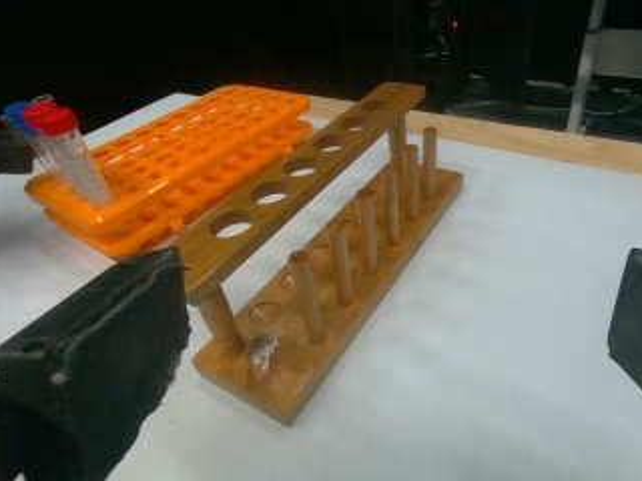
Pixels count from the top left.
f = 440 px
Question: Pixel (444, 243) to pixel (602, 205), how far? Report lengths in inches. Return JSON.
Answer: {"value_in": 5.0}

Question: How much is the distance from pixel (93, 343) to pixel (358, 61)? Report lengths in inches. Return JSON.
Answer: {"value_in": 65.4}

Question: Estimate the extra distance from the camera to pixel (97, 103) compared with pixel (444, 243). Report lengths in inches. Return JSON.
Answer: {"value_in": 32.6}

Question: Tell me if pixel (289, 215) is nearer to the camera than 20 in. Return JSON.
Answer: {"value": true}

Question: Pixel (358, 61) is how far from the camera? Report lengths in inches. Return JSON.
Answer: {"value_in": 62.0}

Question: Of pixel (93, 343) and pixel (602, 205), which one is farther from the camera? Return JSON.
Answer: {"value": "pixel (602, 205)"}

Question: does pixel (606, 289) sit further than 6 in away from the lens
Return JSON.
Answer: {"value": true}

